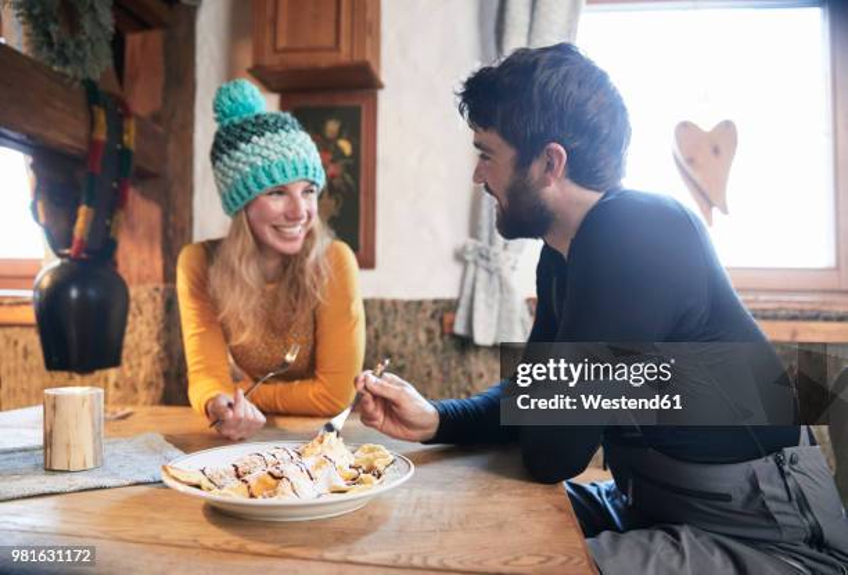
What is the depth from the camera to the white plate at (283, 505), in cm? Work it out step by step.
Opposite edges: (161, 478), (410, 478)
Real span parallel to the image plane ≈ 28.3 cm
Span in pixels = 410 − 161 = 249 px
Focal length ≈ 620 px
Distance = focal length × real span / span in pixels = 620 × 28.3 / 249 = 70.5 cm
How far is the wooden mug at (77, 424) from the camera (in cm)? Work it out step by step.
Opposite edges: (74, 386), (74, 472)
Real span parallel to the image plane ≈ 12.6 cm
Span in pixels = 472 − 386 = 86 px
Distance = focal length × real span / span in pixels = 620 × 12.6 / 86 = 90.8 cm
